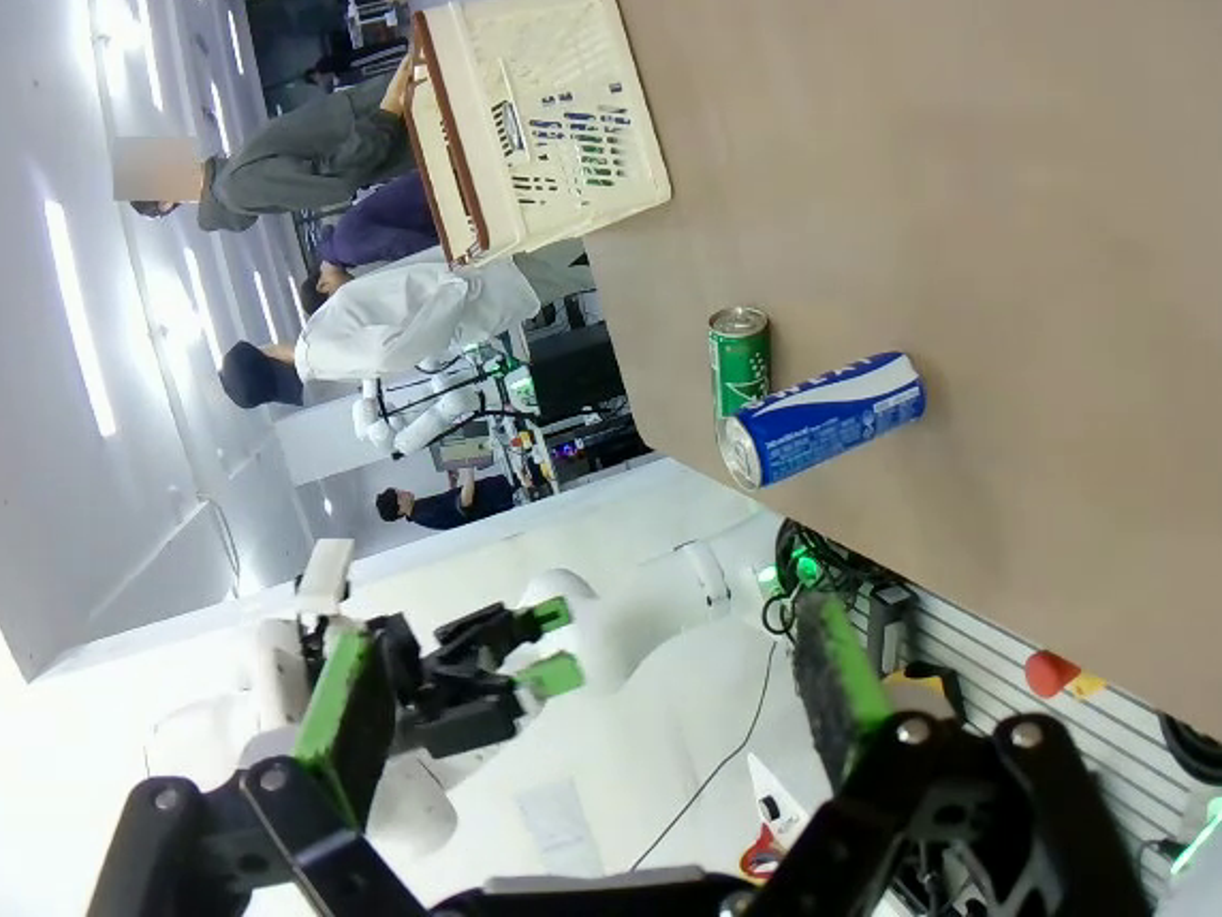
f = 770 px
- the blue can at (842, 409) length estimate: 14.0cm
- true width of the blue can at (842, 409): 5.0cm
- farther item, the green can at (738, 330) vs the blue can at (842, 409): the green can
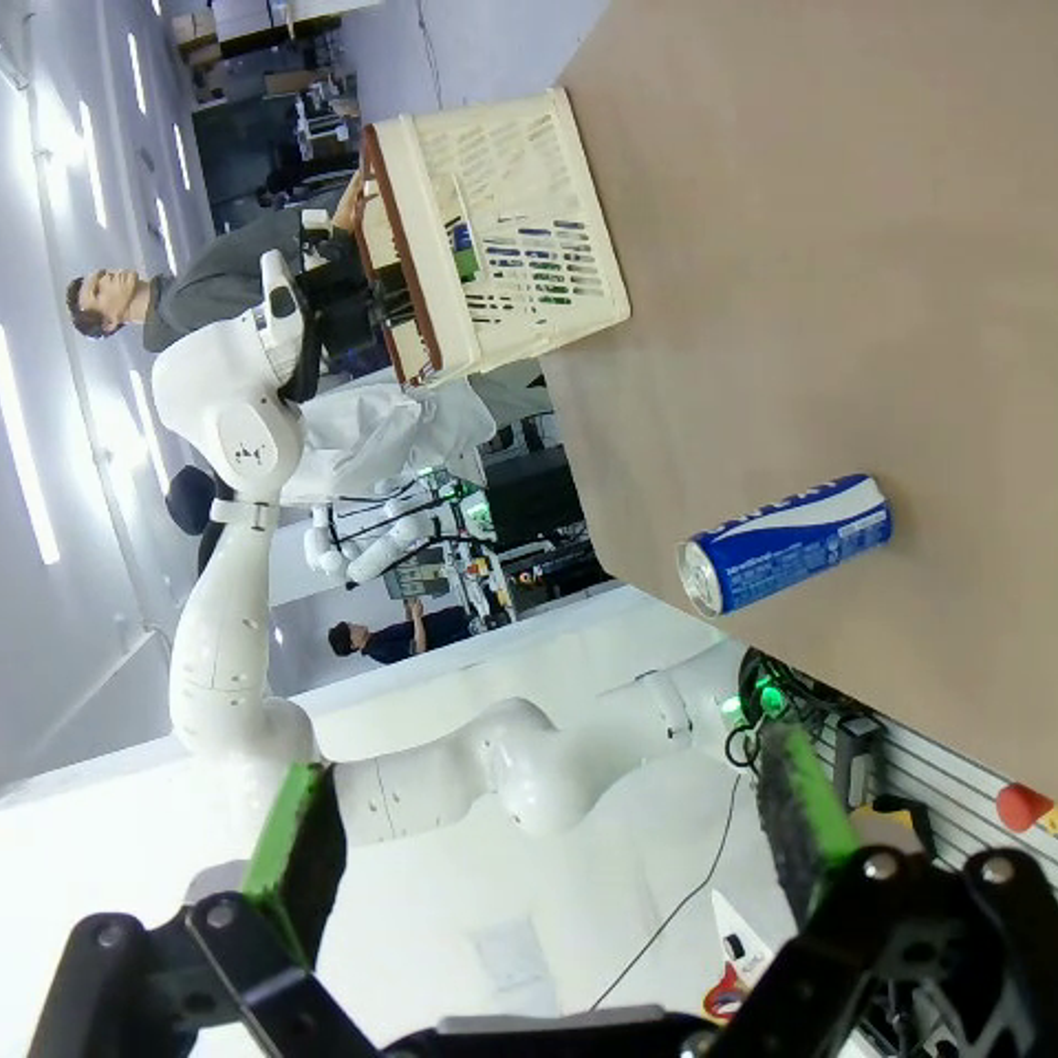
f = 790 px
- farther item, the blue can at (796, 538) vs the basket at (479, 192): the basket
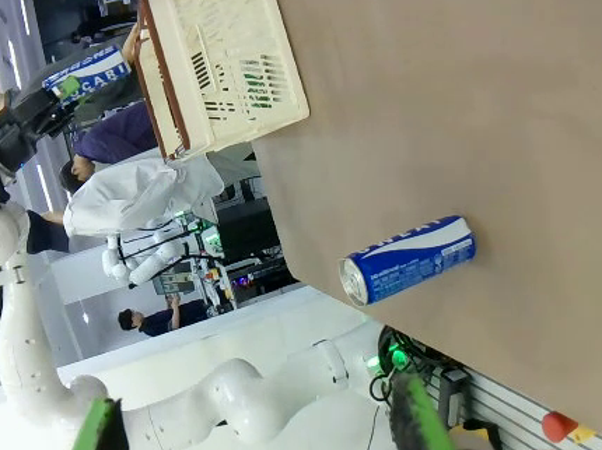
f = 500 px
- farther item, the can at (422, 253) vs the basket at (216, 64): the basket
